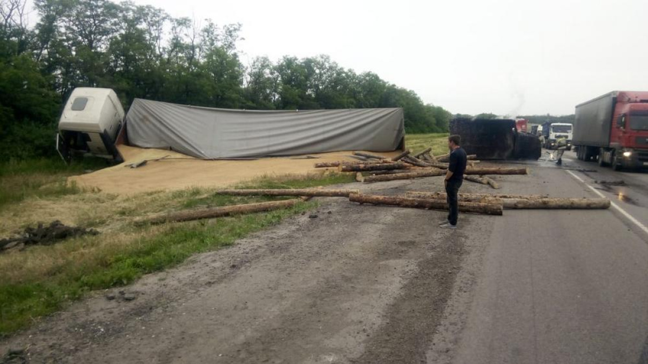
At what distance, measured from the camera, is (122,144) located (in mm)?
21812

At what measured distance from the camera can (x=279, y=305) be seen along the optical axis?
16.8 feet

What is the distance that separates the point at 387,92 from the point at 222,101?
1426 inches

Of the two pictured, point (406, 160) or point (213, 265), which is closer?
point (213, 265)

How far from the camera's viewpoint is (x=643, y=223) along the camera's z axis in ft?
31.0

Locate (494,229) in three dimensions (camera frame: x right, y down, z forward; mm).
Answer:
(3065, 845, 8750)

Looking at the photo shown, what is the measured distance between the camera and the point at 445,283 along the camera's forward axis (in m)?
5.79

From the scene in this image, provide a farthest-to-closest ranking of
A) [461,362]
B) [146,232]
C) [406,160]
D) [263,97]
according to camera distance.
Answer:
[263,97] > [406,160] > [146,232] > [461,362]

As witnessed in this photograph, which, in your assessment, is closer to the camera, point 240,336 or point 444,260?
point 240,336

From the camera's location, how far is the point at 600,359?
4031 mm

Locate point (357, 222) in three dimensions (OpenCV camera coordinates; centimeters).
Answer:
(63, 75, 904)

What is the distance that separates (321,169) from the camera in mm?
18109

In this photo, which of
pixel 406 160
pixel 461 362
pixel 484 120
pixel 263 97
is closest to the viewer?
pixel 461 362

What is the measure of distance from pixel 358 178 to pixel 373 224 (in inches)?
277

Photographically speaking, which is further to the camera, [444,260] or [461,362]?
[444,260]

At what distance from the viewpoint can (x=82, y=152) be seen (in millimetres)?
21641

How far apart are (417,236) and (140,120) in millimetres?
17708

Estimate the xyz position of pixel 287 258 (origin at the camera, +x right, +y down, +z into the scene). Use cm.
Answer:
(-51, 107, 681)

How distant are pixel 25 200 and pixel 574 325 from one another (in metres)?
13.6

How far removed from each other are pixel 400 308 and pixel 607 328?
1.94 metres

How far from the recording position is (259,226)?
8836 millimetres

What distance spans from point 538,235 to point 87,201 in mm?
11211

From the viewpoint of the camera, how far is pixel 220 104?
35875 mm
